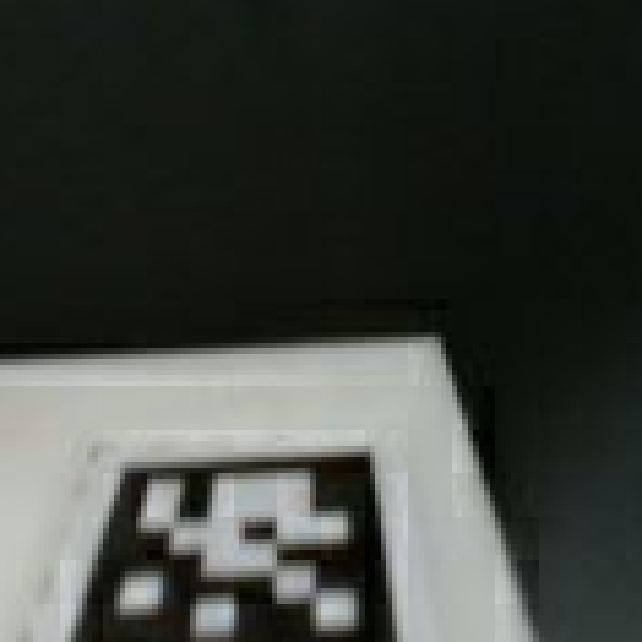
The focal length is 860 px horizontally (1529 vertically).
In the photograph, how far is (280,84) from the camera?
0.091 metres

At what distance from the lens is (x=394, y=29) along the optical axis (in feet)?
0.299

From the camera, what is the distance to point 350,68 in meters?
0.091

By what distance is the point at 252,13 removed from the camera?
0.090 meters
